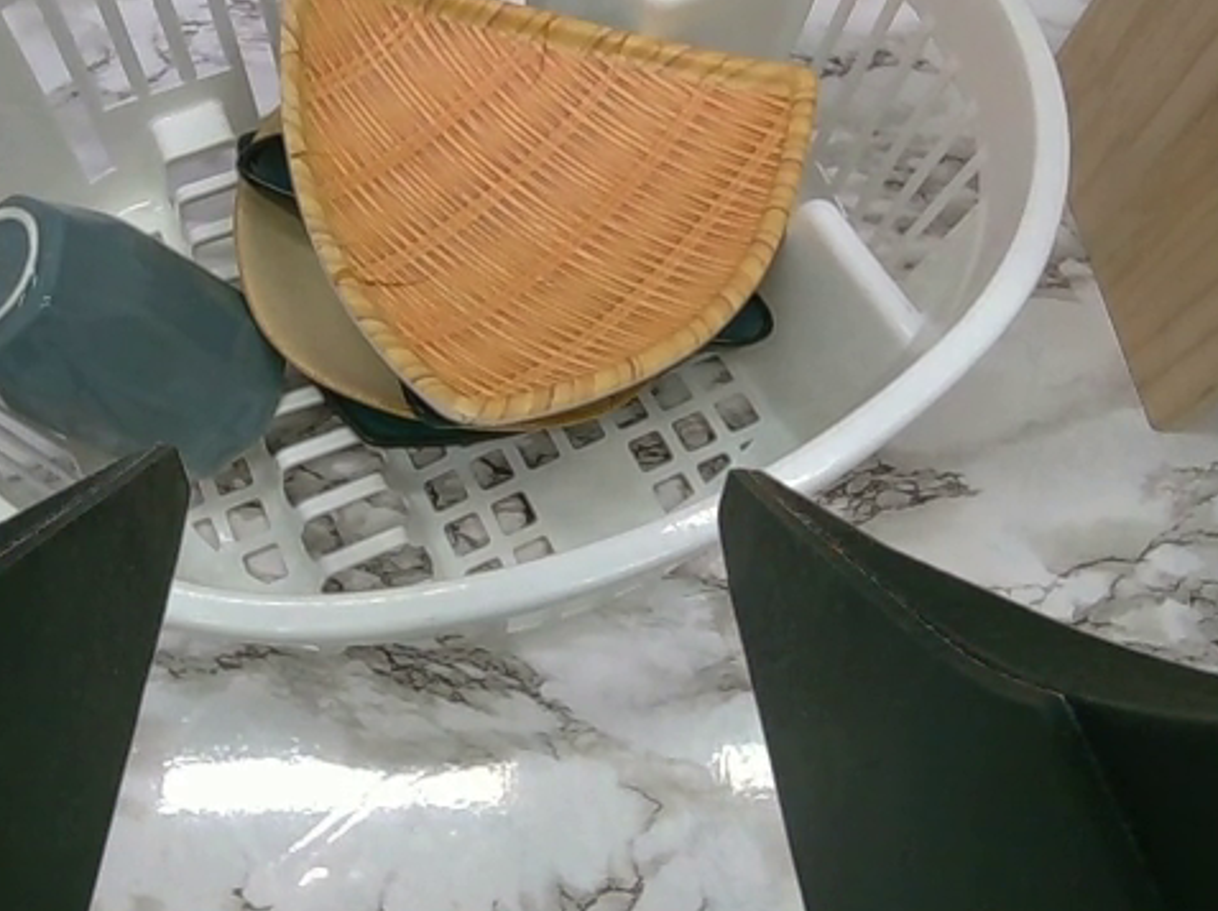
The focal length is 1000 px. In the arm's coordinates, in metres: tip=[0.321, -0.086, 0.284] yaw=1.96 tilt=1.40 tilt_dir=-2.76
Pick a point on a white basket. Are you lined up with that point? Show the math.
White basket: pixel (29, 49)
Where the gripper would land if lowered vertically: (468, 769)
Gap right in the image ≈ -0.186 m
Gap up in the image ≈ 0.274 m
Image right, in the arm's axes = (cos(yaw), sin(yaw)) = (cos(1.96), sin(1.96)) = (-0.379, 0.925)
Image up, in the arm's axes = (-sin(yaw), cos(yaw)) = (-0.925, -0.379)
Move = gap right · image right + gap up · image up = -0.186 · (-0.379, 0.925) + 0.274 · (-0.925, -0.379) = (-0.183, -0.276) m
Target = tip + move = (0.321, -0.086) + (-0.183, -0.276) = (0.138, -0.362) m
Length of the move = √((-0.183)² + (-0.276)²) = 0.331 m
Lined up (within 0.02 m)? 0.331 ≥ 0.02, so no
